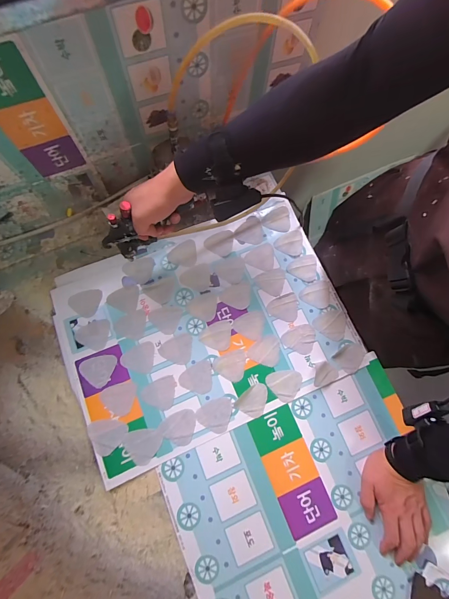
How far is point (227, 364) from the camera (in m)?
0.537
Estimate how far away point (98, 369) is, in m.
0.516
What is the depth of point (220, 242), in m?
0.588
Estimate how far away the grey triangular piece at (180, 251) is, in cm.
58.6
